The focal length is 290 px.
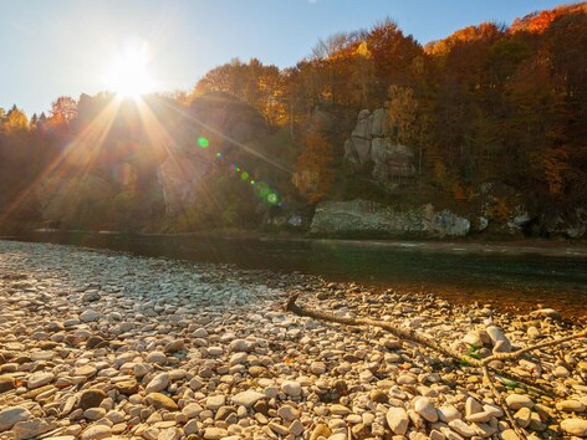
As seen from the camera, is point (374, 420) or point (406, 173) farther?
point (406, 173)

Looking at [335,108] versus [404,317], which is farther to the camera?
[335,108]

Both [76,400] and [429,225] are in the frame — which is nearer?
[76,400]

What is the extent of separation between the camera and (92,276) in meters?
13.1

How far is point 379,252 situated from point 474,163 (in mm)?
20953

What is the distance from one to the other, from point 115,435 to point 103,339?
3.18 m

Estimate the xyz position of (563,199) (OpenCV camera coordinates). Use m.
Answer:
(29.86, -2.26, 29.30)

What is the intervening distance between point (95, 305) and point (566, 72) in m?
50.8

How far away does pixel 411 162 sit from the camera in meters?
37.3

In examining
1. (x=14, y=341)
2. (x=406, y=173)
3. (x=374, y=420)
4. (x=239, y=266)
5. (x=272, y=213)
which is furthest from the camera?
(x=272, y=213)

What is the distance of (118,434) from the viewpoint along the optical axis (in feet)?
10.9

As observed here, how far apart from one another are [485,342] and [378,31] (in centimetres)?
5876

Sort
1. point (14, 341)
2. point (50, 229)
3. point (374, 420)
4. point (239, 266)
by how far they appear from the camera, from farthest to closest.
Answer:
point (50, 229), point (239, 266), point (14, 341), point (374, 420)

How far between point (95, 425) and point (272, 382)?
7.16 ft

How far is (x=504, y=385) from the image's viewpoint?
4.09 meters

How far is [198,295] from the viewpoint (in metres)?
10.2

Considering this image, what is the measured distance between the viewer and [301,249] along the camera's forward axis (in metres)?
27.1

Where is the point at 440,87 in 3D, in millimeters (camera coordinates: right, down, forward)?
(19885, -17609, 37743)

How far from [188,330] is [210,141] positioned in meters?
53.3

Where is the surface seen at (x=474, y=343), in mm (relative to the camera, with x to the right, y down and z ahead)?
(3741, 2543, 5509)

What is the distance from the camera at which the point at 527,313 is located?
313 inches

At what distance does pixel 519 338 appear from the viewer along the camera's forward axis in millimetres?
6027

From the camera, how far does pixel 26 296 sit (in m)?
9.15
